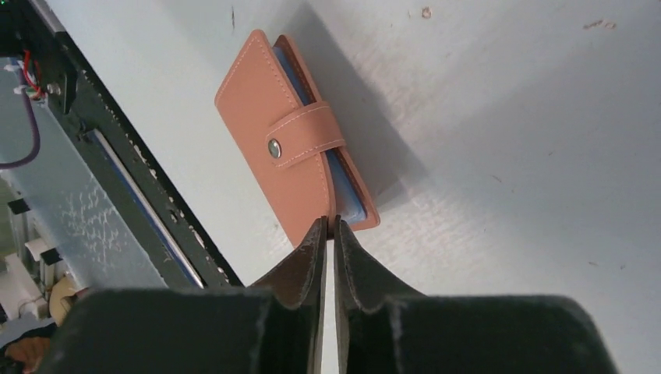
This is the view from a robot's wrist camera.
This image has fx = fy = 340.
sensor-to-point (547,111) distance - 12.3 centimeters
point (643,27) z-depth - 10.1 centimeters
camera range to point (151,177) - 31.9 centimeters
point (147,108) z distance from camera - 28.2 centimeters
point (31,276) z distance from camera - 81.1 centimeters
point (627,153) depth value - 11.4 centimeters
point (126,61) distance from viewpoint - 27.6 centimeters
